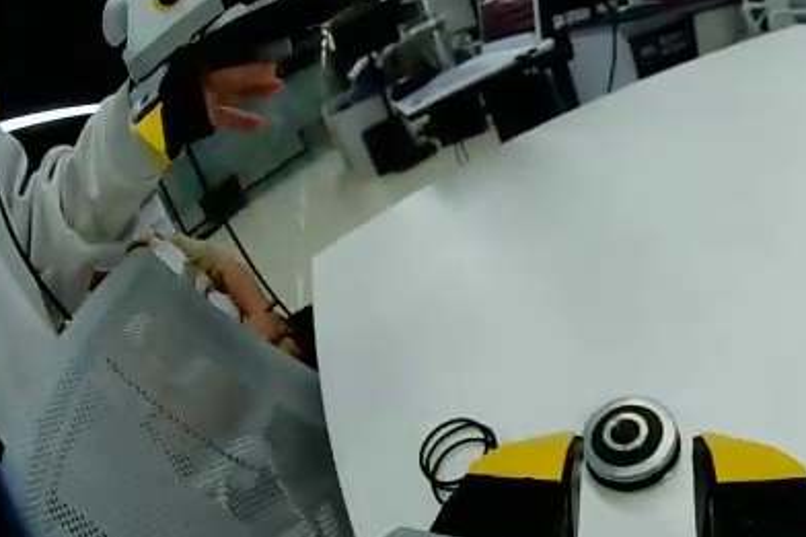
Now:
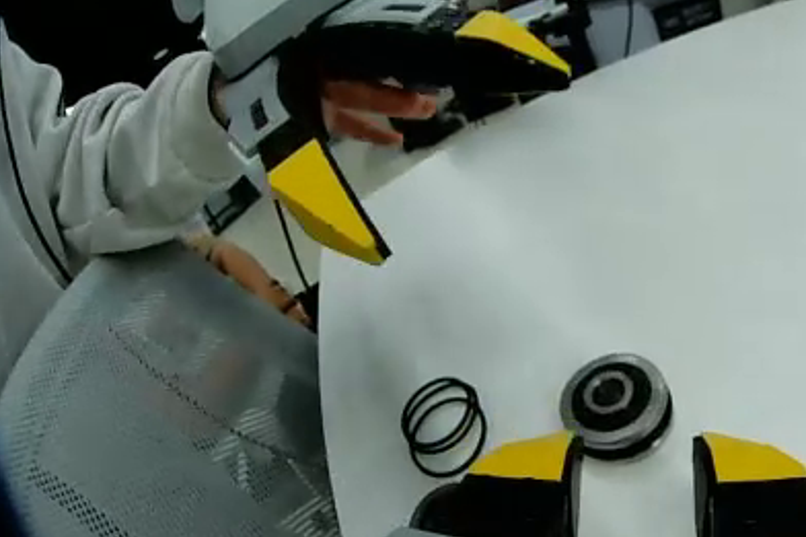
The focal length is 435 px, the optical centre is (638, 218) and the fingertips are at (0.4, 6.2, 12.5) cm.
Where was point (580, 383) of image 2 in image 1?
[598, 423]
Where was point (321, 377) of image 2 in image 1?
[327, 410]
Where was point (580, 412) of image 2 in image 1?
[598, 447]
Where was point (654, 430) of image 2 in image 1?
[665, 466]
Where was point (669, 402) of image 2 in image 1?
[678, 439]
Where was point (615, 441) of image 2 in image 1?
[630, 475]
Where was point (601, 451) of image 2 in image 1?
[616, 483]
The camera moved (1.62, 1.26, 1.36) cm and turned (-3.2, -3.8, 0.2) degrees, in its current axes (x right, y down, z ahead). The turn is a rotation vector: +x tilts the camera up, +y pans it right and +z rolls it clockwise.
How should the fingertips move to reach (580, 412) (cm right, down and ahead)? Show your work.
In image 1: (598, 447)
Lens distortion: noticeable, but triangulation still works here
Corrected for the turn = (598, 447) rotated by (3.2, 3.8, -0.2) degrees = (628, 416)
Parallax in x = 628 − 580 = 48 px
Pixels from centre = 628 − 638 = -10 px
Depth = (focal length × move right − pixels from centre × move ahead) / parallax = (435 × 1.62 − (-10) × 1.36) / 48 = (704.7 − (-13.6)) / 48 = 718.3 / 48 = 15.0 cm
Right of the camera ≈ -2.2 cm
Down from the camera ≈ 7.2 cm
Offset = (right, down, depth) − fingertips = (-2.2, 7.2, 15.0) − (0.4, 6.2, 12.5) = (-2.6, 1.0, 2.5) cm
Would closing now pinch that exact spot? no
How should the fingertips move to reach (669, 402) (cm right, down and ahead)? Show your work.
In image 1: (678, 439)
Lens distortion: noticeable, but triangulation still works here
Corrected for the turn = (678, 439) rotated by (3.2, 3.8, -0.2) degrees = (707, 411)
Parallax in x = 707 − 669 = 38 px
Pixels from centre = 707 − 638 = 69 px
Depth = (focal length × move right − pixels from centre × move ahead) / parallax = (435 × 1.62 − 69 × 1.36) / 38 = (704.7 − 93.84) / 38 = 610.86 / 38 = 16.1 cm
Right of the camera ≈ 1.2 cm
Down from the camera ≈ 7.3 cm
Offset = (right, down, depth) − fingertips = (1.2, 7.3, 16.1) − (0.4, 6.2, 12.5) = (0.8, 1.1, 3.6) cm
Would closing now pinch that exact spot? no
